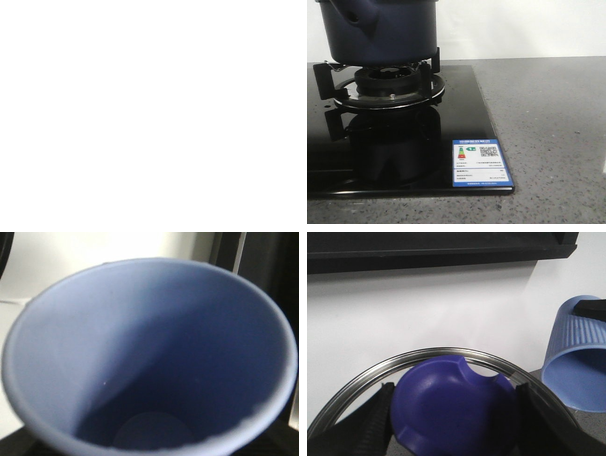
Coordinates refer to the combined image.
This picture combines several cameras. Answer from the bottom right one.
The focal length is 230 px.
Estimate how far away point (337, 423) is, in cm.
7.1
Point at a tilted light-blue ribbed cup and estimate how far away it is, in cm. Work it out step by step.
Pixel: (578, 358)
Endpoints: (573, 297), (573, 408)
Span in the image = 408 − 297 = 111 px
Physical span ≈ 12.9 cm
Distance from the camera = focal length × physical span ÷ span in the image = 230 × 12.9 ÷ 111 = 26.7 cm
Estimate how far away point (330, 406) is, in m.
0.159
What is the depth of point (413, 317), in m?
0.387
